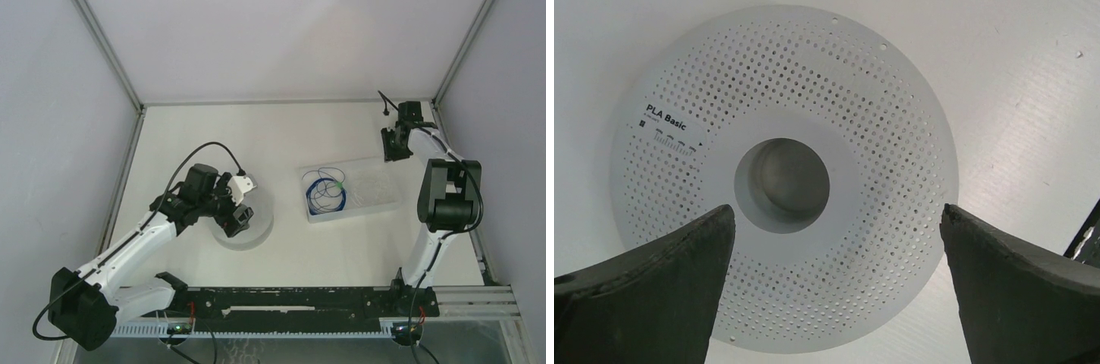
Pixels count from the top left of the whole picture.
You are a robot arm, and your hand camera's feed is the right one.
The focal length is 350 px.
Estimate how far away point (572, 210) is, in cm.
27.0
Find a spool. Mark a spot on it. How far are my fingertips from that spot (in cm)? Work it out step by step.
Where the fingertips would meet: pixel (837, 212), depth ≈ 14.9 cm
Spool: pixel (860, 96), depth ≈ 19.1 cm
Ahead = object depth − fingertip depth = 19.1 − 14.9 = 4.2 cm
Right of the fingertips ≈ 1.2 cm
Down from the fingertips ≈ -5.8 cm
Straight-line distance = √(ahead² + right² + down²) = √(4.2² + 1.2² + (-5.8)²) = 7.3 cm
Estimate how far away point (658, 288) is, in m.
0.09
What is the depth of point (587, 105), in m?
0.26
